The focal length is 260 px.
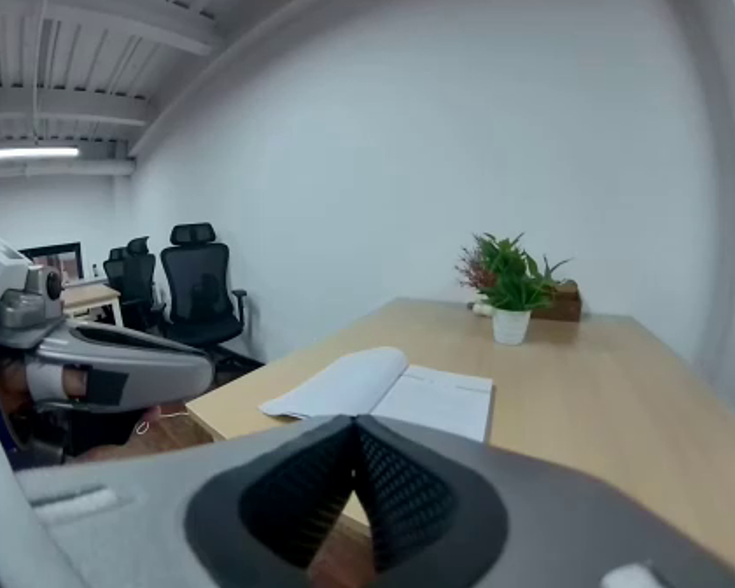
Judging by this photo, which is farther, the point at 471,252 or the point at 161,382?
the point at 471,252

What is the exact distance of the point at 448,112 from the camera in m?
0.988

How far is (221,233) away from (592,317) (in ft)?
7.871

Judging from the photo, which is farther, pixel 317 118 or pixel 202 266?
pixel 202 266

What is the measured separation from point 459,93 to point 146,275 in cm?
279.4

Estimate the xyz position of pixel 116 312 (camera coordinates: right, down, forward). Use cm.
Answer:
(-193.8, 16.4, 155.2)

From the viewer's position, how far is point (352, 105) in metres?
1.190

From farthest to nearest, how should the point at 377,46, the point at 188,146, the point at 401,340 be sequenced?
the point at 188,146, the point at 377,46, the point at 401,340

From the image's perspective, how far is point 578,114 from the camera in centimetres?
74.3

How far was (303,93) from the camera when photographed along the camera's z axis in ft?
4.304

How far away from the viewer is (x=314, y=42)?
3.909 ft

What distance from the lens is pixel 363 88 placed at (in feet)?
3.732

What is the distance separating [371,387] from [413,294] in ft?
2.754

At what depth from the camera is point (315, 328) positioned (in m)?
1.619

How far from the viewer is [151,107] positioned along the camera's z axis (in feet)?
7.305

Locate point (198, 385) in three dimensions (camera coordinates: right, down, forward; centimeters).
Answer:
(-10.4, 5.8, 14.1)

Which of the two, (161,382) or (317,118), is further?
(317,118)

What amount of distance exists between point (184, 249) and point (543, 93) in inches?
93.07

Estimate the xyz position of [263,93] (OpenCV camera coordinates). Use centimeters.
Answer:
(-70.8, -138.0, 145.5)

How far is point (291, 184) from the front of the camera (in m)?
1.494

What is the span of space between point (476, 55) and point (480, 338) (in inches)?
46.49

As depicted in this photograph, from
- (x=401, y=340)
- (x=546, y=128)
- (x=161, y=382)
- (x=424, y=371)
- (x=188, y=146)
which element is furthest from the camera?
(x=188, y=146)

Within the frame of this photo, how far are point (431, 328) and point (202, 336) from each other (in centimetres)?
153.9
